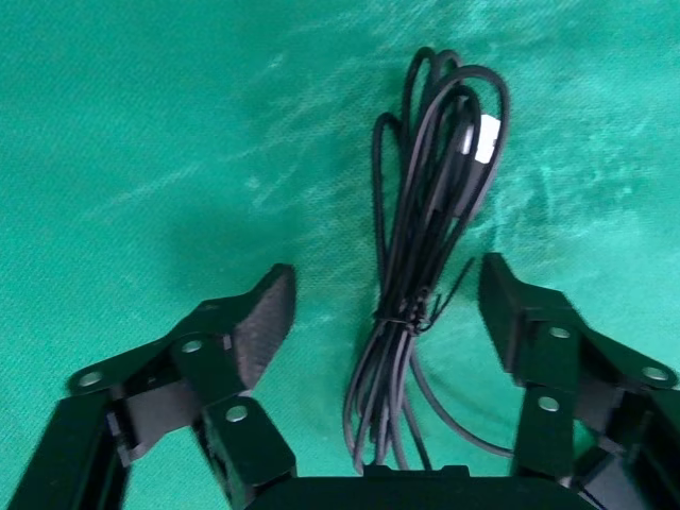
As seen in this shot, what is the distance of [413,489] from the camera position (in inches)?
2.69

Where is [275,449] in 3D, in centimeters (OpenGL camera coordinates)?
(-1.1, -3.3, -7.9)

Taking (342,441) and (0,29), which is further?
(342,441)

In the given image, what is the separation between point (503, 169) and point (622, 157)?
0.04 meters

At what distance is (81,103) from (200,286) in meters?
0.06

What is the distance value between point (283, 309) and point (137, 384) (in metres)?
0.04

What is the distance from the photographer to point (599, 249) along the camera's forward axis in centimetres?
14.3

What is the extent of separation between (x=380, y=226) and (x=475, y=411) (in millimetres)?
76

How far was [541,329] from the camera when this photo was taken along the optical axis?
109mm

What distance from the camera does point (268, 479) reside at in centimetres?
7.4

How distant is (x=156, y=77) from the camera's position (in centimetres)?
12.3

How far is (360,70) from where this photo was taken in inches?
4.93

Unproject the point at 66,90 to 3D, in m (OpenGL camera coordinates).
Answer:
(-0.071, 0.042, -0.123)

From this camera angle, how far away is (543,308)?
11.7cm

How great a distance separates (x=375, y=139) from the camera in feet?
0.42

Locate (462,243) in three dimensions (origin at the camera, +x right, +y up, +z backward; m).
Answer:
(0.038, 0.003, -0.141)

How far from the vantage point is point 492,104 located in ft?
0.42

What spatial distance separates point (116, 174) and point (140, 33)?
3.7 centimetres

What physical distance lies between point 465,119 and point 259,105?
0.181ft
